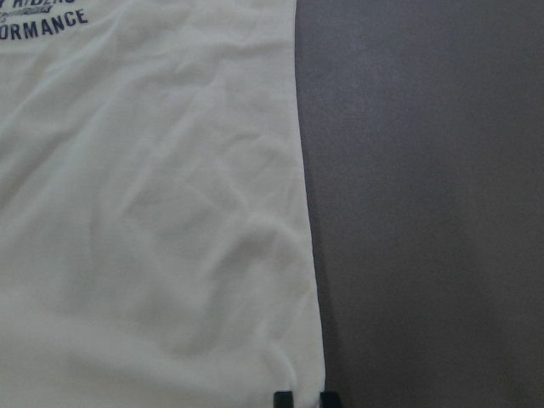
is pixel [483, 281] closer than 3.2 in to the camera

no

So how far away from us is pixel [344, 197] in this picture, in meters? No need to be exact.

0.20 m

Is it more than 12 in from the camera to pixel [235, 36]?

no

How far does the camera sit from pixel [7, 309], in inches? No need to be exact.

7 in

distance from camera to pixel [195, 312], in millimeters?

175 mm

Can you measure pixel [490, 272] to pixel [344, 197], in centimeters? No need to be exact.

8 cm

